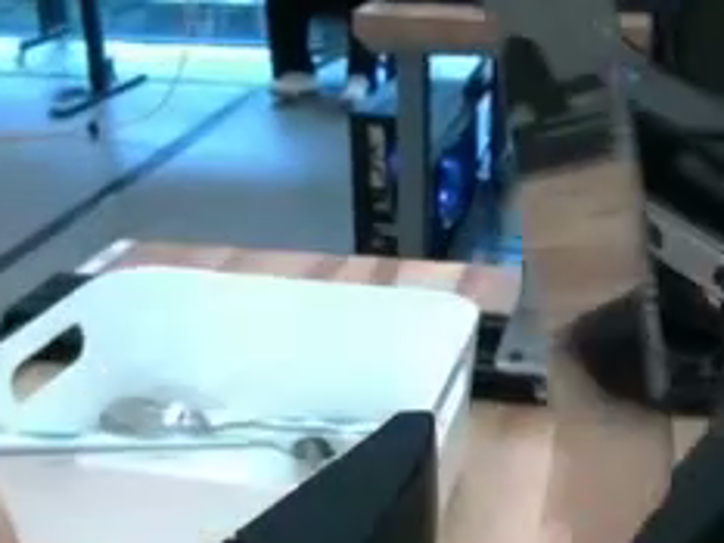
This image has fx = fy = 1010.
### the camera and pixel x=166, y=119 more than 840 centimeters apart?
no

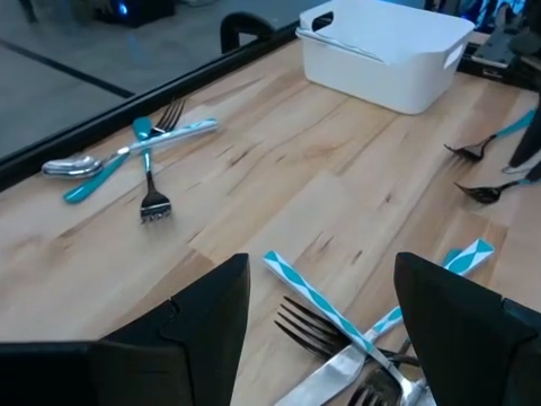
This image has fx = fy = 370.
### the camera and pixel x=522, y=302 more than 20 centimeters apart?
yes

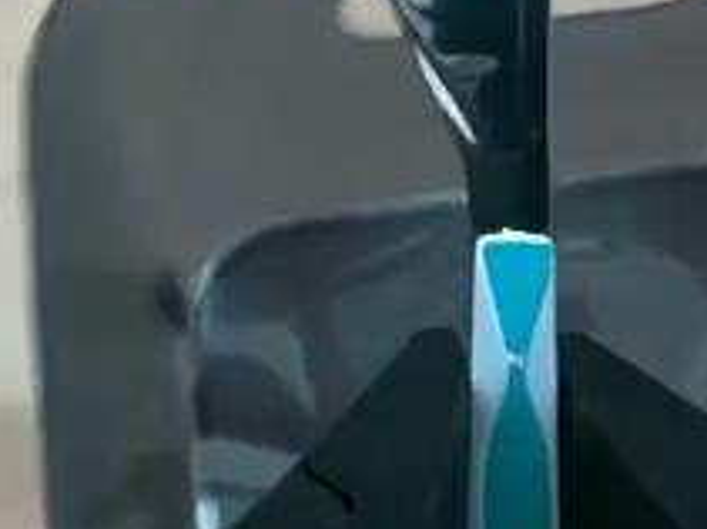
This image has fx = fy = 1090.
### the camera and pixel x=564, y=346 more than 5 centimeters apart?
yes

